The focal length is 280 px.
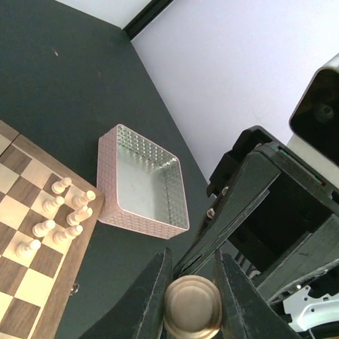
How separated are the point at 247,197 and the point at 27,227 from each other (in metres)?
0.28

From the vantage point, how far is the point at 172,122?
77.8cm

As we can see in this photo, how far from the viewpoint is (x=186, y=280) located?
0.07 metres

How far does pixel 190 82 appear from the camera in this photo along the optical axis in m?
0.80

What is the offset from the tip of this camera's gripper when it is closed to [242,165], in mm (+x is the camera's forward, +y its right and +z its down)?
(45, 29, -36)

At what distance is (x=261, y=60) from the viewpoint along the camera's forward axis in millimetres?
695

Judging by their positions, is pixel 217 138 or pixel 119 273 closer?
pixel 119 273

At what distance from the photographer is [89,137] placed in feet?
1.64

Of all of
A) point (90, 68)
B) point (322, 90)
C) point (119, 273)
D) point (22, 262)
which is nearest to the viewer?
point (322, 90)

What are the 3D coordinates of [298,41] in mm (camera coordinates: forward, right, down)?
(645, 312, -311)

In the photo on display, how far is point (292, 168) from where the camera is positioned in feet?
0.47

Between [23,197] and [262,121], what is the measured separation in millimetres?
590

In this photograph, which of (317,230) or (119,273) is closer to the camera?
(317,230)

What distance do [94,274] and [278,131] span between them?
55.8 centimetres

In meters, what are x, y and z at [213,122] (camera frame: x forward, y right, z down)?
(0.787, 0.127, -0.134)

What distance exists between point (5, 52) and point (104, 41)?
0.30 m

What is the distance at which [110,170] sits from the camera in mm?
449

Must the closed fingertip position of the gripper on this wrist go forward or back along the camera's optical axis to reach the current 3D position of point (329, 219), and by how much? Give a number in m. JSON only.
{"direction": "forward", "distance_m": 0.029}

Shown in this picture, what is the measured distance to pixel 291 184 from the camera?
0.457ft

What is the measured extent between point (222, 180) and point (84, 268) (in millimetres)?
274

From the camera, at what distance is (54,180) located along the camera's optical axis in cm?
37.6

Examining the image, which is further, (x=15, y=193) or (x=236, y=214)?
(x=15, y=193)

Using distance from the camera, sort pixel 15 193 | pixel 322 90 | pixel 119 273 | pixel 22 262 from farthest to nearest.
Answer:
pixel 119 273, pixel 15 193, pixel 22 262, pixel 322 90

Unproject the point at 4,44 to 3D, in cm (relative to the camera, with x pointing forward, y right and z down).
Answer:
(45.3, -25.7, -19.5)

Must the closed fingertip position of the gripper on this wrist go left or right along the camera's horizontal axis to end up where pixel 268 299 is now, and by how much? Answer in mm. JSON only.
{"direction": "right", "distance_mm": 31}

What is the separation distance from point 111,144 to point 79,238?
0.568 feet

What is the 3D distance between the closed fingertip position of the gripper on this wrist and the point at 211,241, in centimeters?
2.4
